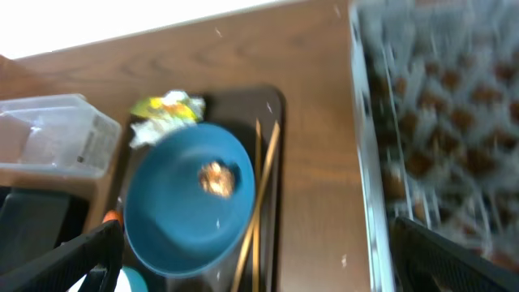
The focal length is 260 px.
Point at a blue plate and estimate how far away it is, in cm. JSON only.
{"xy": [186, 224], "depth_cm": 38.5}
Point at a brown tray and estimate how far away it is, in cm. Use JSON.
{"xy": [238, 105], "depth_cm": 43.5}
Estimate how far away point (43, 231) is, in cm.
48.2
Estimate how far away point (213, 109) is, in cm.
45.0
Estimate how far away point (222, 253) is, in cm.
31.4
